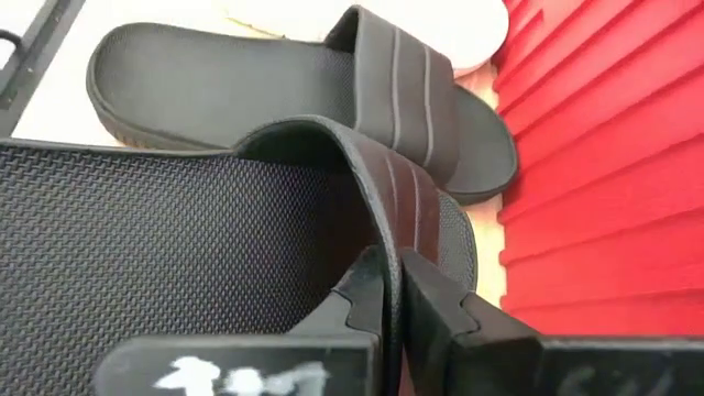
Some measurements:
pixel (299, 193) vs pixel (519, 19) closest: Pixel (299, 193)
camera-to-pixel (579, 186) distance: 20.6 centimetres
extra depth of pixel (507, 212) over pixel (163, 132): 7.9 centimetres
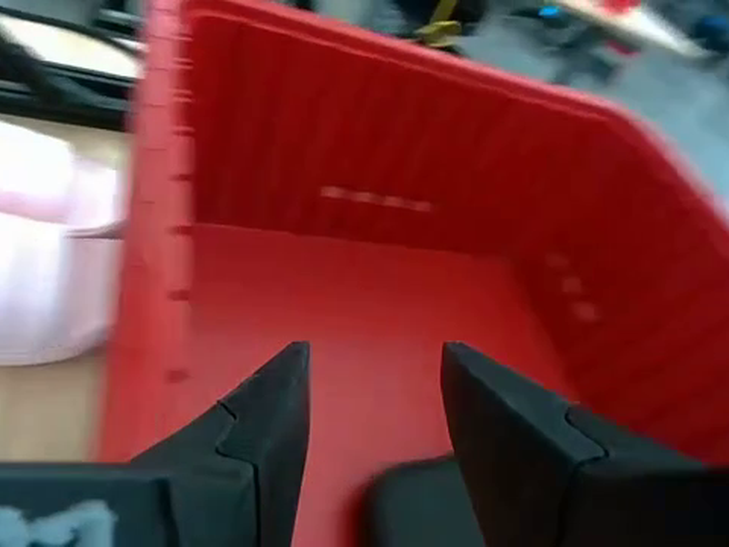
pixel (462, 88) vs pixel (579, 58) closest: Pixel (462, 88)
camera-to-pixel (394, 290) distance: 48.3 centimetres
